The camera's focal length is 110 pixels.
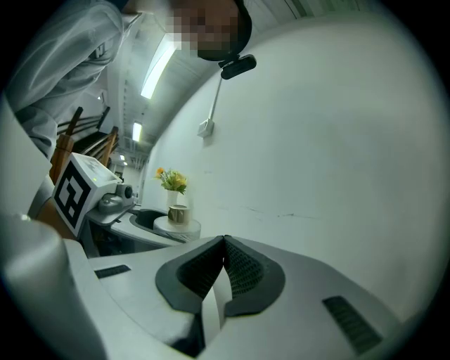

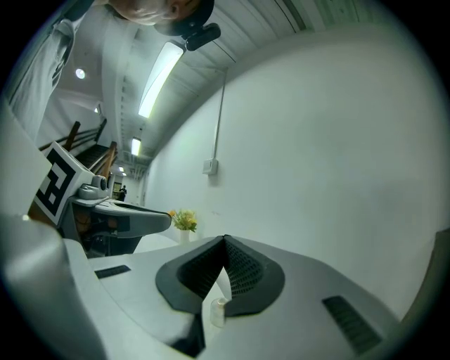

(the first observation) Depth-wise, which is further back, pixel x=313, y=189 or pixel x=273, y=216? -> pixel x=273, y=216
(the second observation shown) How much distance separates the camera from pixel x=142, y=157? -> 2.856 meters
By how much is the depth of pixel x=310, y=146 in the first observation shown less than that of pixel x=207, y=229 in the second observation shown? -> 0.345 meters
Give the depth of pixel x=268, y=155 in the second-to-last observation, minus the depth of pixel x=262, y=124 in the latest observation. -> -0.151 meters
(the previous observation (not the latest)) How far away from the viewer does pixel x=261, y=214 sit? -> 0.292 meters
